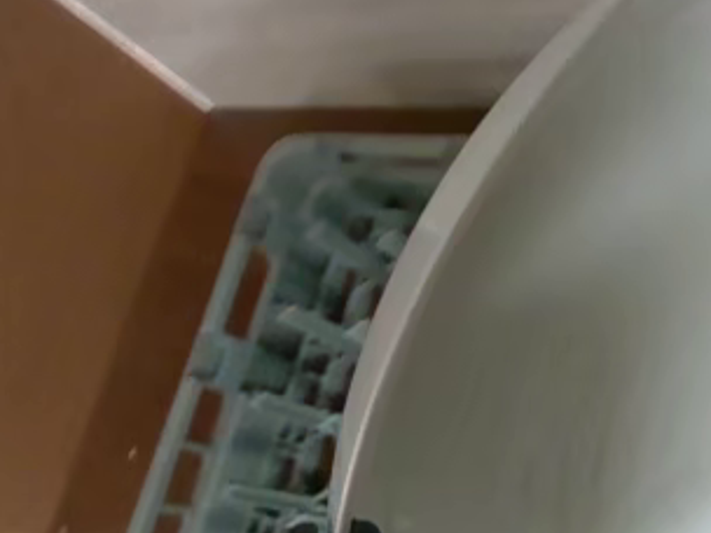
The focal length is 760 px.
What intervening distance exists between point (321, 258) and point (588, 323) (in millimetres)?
383

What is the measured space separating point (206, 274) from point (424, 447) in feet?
1.82

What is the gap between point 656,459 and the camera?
0.15m

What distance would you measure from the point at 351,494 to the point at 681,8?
83 millimetres

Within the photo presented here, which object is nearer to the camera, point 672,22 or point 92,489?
point 672,22

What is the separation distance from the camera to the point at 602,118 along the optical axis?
0.11 m

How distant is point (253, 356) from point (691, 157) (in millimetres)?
391

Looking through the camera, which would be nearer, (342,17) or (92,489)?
(342,17)

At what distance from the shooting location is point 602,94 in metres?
0.11

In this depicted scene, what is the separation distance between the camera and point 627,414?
14.0 cm

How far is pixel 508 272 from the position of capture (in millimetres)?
116

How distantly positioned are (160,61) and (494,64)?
318 millimetres

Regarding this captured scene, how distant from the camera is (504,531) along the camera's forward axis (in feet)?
0.42

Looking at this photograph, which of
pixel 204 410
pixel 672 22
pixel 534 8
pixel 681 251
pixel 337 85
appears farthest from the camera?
pixel 337 85

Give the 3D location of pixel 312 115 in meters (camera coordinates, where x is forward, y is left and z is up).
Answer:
(0.649, 0.037, 0.128)

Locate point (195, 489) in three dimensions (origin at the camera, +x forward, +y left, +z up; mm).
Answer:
(468, 100, -139)

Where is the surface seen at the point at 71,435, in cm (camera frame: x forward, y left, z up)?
(64.2, 24.4, -14.6)

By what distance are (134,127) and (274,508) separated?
1.166 ft

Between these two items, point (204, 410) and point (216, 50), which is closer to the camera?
point (204, 410)

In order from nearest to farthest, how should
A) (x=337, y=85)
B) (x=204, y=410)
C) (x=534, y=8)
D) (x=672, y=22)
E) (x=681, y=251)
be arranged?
(x=672, y=22) → (x=681, y=251) → (x=534, y=8) → (x=204, y=410) → (x=337, y=85)

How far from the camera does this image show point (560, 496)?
135 millimetres

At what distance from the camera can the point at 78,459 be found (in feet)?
2.13

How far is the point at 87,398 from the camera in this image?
0.65 m
